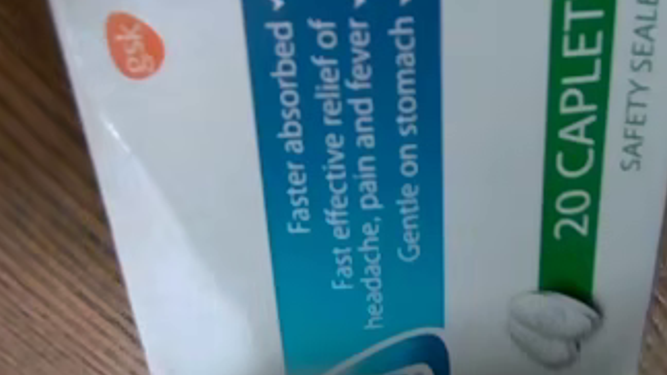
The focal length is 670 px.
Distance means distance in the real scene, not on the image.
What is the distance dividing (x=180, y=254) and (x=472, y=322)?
0.03m

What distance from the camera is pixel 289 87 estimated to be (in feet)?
0.18

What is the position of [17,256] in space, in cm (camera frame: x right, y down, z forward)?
(-4.1, 0.9, 9.4)

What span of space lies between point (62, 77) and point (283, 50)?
4.0 centimetres

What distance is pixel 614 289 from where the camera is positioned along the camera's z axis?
0.206 ft

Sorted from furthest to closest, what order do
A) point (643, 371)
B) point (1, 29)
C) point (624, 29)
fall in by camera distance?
point (643, 371) > point (1, 29) > point (624, 29)

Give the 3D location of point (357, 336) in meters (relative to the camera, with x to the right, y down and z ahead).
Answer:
(0.002, 0.014, 0.065)

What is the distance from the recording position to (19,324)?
98mm

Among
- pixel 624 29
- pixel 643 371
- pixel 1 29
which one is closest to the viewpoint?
pixel 624 29

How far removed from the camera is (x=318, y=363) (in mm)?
67

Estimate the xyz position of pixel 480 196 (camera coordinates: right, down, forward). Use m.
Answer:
(0.013, 0.001, 0.059)

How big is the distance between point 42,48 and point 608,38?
2.49 inches

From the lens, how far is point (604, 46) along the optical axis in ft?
0.17

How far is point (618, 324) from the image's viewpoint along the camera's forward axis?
0.06 meters

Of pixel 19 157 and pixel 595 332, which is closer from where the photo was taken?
pixel 595 332

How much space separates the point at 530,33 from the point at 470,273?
0.02m

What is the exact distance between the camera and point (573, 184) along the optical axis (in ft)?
0.19

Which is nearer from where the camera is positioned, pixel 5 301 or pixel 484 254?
pixel 484 254

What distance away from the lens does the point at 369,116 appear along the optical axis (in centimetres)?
5.6

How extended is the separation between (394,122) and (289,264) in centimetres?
1.7

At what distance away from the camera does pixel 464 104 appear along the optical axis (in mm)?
55

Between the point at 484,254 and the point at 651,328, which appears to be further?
the point at 651,328
